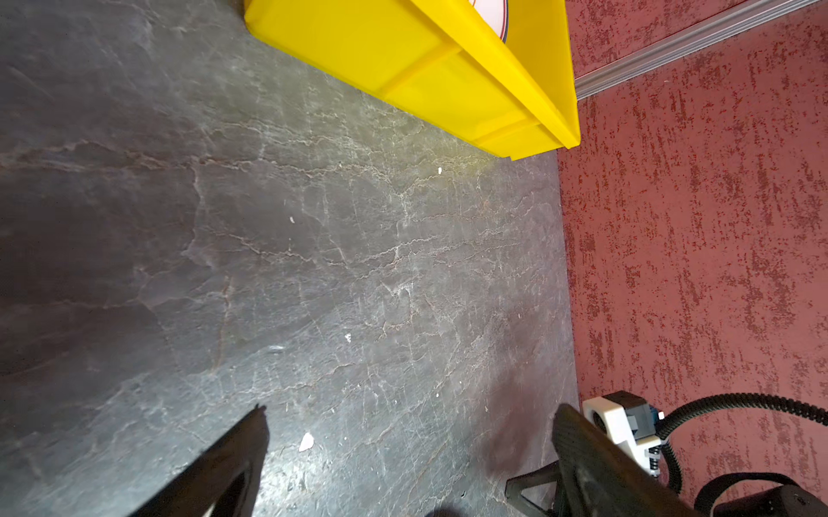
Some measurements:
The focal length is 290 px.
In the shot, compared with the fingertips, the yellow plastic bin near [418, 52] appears higher.
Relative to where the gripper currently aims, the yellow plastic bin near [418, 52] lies 0.005 meters right and 0.112 meters up.
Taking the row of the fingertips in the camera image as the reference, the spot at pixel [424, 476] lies below it.
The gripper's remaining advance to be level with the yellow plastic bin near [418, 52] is 0.153 meters.
